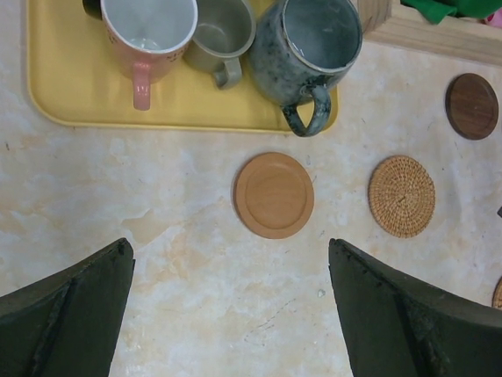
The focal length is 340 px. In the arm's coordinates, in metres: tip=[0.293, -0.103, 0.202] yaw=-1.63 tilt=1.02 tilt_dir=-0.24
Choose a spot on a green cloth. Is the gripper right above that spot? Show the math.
Green cloth: at (436, 6)
Where the gripper would land: (176, 247)
Gap right in the picture ≈ 0.265 m
Gap up in the picture ≈ 0.258 m
Picture right, in the arm's axes = (cos(yaw), sin(yaw)) = (cos(-1.63), sin(-1.63)) = (-0.059, -0.998)
Picture up, in the arm's axes = (-sin(yaw), cos(yaw)) = (0.998, -0.059)
Move = gap right × picture right + gap up × picture up = 0.265 × (-0.059, -0.998) + 0.258 × (0.998, -0.059) = (0.242, -0.280) m
Goal = tip + move = (0.293, -0.103) + (0.242, -0.280) = (0.535, -0.383) m
Distance to move = √(0.242² + (-0.280)²) = 0.370 m
Lined up (within 0.02 m)? 0.370 ≥ 0.02, so no
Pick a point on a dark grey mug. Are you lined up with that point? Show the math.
Dark grey mug: at (309, 37)
Where the gripper would land: (176, 247)
Gap right in the picture ≈ 0.120 m
Gap up in the picture ≈ 0.205 m
Picture right, in the arm's axes = (cos(yaw), sin(yaw)) = (cos(-1.63), sin(-1.63)) = (-0.059, -0.998)
Picture up, in the arm's axes = (-sin(yaw), cos(yaw)) = (0.998, -0.059)
Move = gap right × picture right + gap up × picture up = 0.120 × (-0.059, -0.998) + 0.205 × (0.998, -0.059) = (0.198, -0.132) m
Goal = tip + move = (0.293, -0.103) + (0.198, -0.132) = (0.491, -0.235) m
Distance to move = √(0.198² + (-0.132)²) = 0.238 m
Lined up (within 0.02 m)? 0.238 ≥ 0.02, so no
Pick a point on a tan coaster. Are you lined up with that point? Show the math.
Tan coaster: at (401, 185)
Where the gripper would land: (176, 247)
Gap right in the picture ≈ 0.267 m
Gap up in the picture ≈ 0.074 m
Picture right, in the arm's axes = (cos(yaw), sin(yaw)) = (cos(-1.63), sin(-1.63)) = (-0.059, -0.998)
Picture up, in the arm's axes = (-sin(yaw), cos(yaw)) = (0.998, -0.059)
Move = gap right × picture right + gap up × picture up = 0.267 × (-0.059, -0.998) + 0.074 × (0.998, -0.059) = (0.058, -0.271) m
Goal = tip + move = (0.293, -0.103) + (0.058, -0.271) = (0.351, -0.374) m
Distance to move = √(0.058² + (-0.271)²) = 0.277 m
Lined up (within 0.02 m)? 0.277 ≥ 0.02, so no
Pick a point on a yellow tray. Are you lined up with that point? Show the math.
Yellow tray: at (77, 85)
Where the gripper would land: (176, 247)
Gap right in the picture ≈ -0.094 m
Gap up in the picture ≈ 0.145 m
Picture right, in the arm's axes = (cos(yaw), sin(yaw)) = (cos(-1.63), sin(-1.63)) = (-0.059, -0.998)
Picture up, in the arm's axes = (-sin(yaw), cos(yaw)) = (0.998, -0.059)
Move = gap right × picture right + gap up × picture up = -0.094 × (-0.059, -0.998) + 0.145 × (0.998, -0.059) = (0.150, 0.085) m
Goal = tip + move = (0.293, -0.103) + (0.150, 0.085) = (0.443, -0.018) m
Distance to move = √(0.150² + 0.085²) = 0.172 m
Lined up (within 0.02 m)? 0.172 ≥ 0.02, so no
